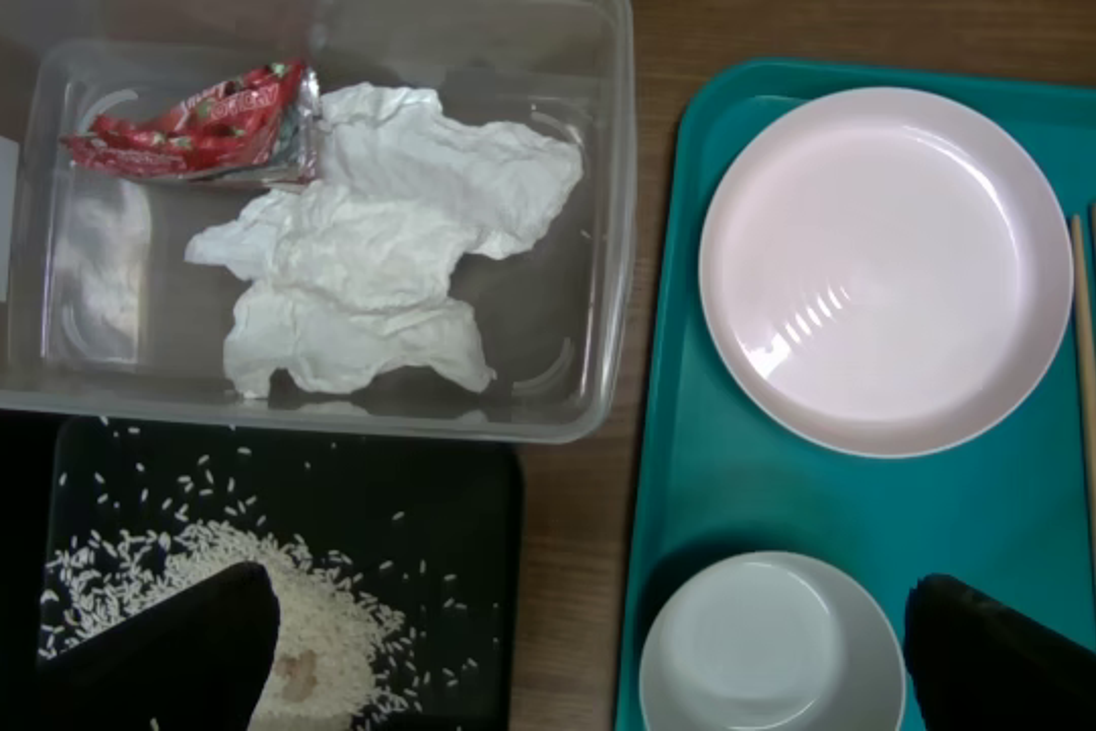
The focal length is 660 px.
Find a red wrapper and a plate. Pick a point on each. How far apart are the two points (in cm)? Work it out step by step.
Red wrapper: pixel (230, 139), depth ≈ 31.8 cm
Plate: pixel (887, 242), depth ≈ 34.8 cm
Difference in the image plane ≈ 33.5 cm
Depth difference = 34.8 - 31.8 = 3.0 cm
Straight-line distance = sqrt(difference in the image plane^2 + depth difference^2) = sqrt(33.5^2 + 3.0^2) = 33.6 cm
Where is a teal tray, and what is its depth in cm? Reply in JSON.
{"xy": [973, 514], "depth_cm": 34.6}
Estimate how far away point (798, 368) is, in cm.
34.5
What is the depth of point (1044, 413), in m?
0.347
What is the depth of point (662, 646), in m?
0.331
